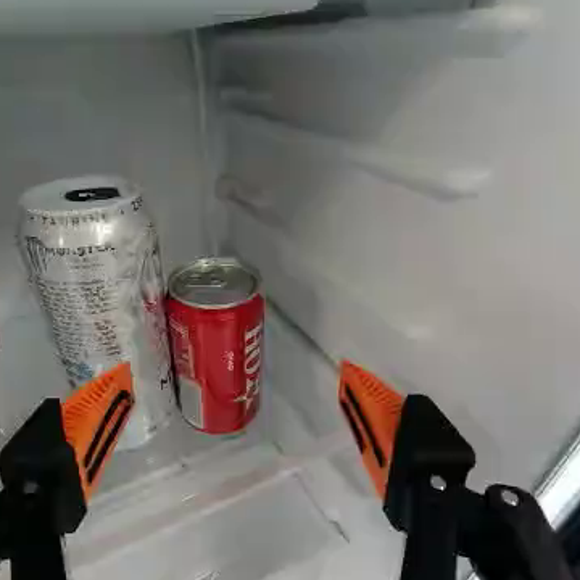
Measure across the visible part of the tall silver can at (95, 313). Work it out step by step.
Real size ~ 5.7 cm
Opposite edges: (51, 328), (161, 292)
Size in pixels = sqrt((161 - 51)**2 + (328 - 292)**2) = 116 px
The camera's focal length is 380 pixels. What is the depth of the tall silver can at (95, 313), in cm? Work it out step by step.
Distance = focal length * real size / size in pixels = 380 * 5.7 / 116 = 18.7 cm
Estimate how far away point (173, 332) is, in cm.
21.8
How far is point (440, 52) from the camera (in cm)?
16.7
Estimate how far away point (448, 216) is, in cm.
18.5
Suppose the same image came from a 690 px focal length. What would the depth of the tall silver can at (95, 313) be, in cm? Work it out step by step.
Distance = focal length * real size / size in pixels = 690 * 5.7 / 116 = 33.9 cm
